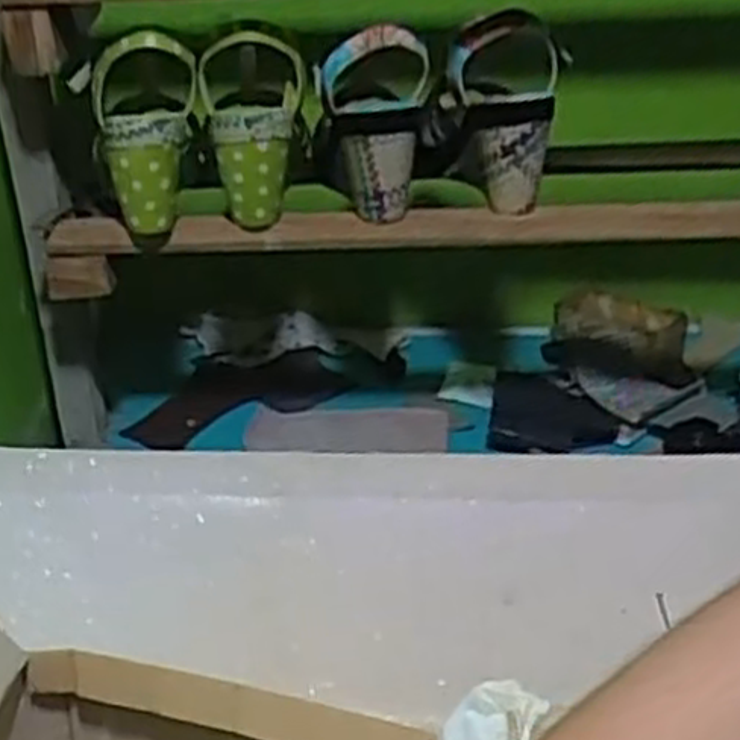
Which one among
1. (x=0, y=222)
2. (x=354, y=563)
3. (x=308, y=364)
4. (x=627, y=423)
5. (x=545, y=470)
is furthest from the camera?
(x=308, y=364)

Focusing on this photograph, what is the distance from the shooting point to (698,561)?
0.693 metres

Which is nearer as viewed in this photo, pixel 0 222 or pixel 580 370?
pixel 0 222

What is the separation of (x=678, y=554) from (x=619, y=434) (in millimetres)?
361

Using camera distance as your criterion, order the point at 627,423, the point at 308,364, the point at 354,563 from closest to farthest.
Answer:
the point at 354,563 < the point at 627,423 < the point at 308,364

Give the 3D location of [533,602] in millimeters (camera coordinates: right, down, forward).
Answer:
(97, 140, 674)

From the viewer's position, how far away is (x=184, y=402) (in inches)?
42.52

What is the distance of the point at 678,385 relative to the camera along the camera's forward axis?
1097 mm

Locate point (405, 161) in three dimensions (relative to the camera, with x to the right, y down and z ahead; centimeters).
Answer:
(2.4, -15.1, 83.9)

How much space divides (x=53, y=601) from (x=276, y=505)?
0.161 m

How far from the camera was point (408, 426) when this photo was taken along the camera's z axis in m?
1.095

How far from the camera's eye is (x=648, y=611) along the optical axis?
26.34 inches

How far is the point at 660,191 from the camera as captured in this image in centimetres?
101.5

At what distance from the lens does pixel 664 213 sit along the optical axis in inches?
34.44

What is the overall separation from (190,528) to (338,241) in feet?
0.919

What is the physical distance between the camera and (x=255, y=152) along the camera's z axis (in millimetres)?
817

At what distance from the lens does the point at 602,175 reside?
1.006 m

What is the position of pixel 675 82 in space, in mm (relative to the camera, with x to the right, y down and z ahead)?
(278, -261, 1095)

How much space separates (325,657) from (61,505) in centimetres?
21.2

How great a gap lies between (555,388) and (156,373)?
43.0 centimetres

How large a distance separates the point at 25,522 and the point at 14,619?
84 millimetres

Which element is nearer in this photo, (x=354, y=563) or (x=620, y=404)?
(x=354, y=563)
